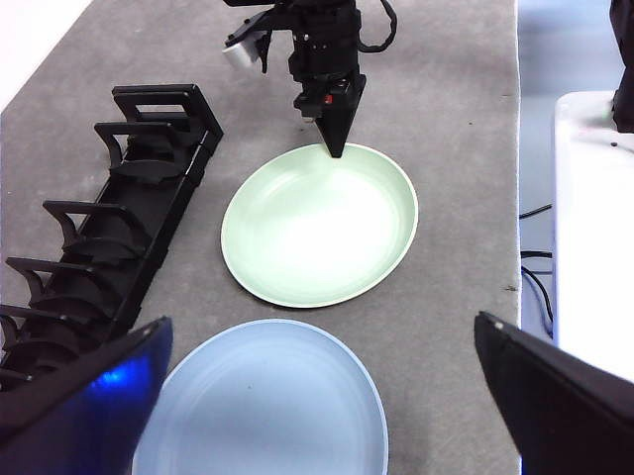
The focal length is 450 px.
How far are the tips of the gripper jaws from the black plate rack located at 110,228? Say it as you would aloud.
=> forty-four centimetres
